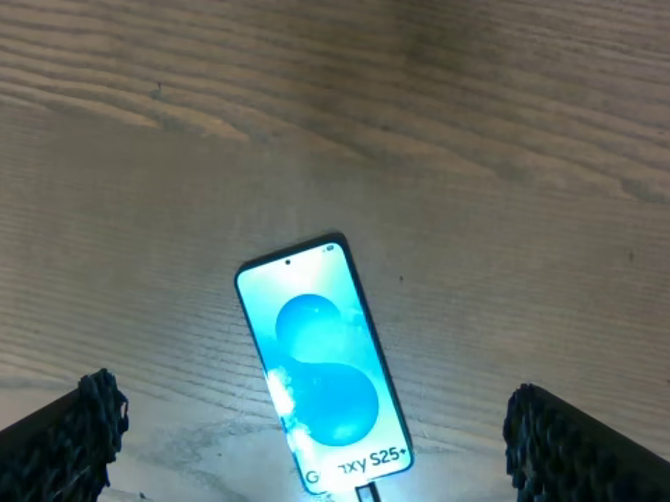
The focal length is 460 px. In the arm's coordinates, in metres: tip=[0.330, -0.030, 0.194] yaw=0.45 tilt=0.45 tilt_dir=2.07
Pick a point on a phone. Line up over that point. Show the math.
Phone: pixel (307, 315)
Spot straight below the gripper: (318, 301)
Error right in the image ≈ -0.007 m
Error up in the image ≈ -0.009 m
Image right, in the arm's axes = (cos(yaw), sin(yaw)) = (cos(0.45), sin(0.45)) = (0.900, 0.435)
Image up, in the arm's axes = (-sin(yaw), cos(yaw)) = (-0.435, 0.900)
Move = error right × image right + error up × image up = -0.007 × (0.900, 0.435) + (-0.009) × (-0.435, 0.900) = (-0.002, -0.011) m
Goal = tip + move = (0.330, -0.030) + (-0.002, -0.011) = (0.328, -0.041) m
Distance to move = √((-0.002)² + (-0.011)²) = 0.011 m
Lined up to begin with (within 0.02 m)? 0.011 < 0.02, so yes
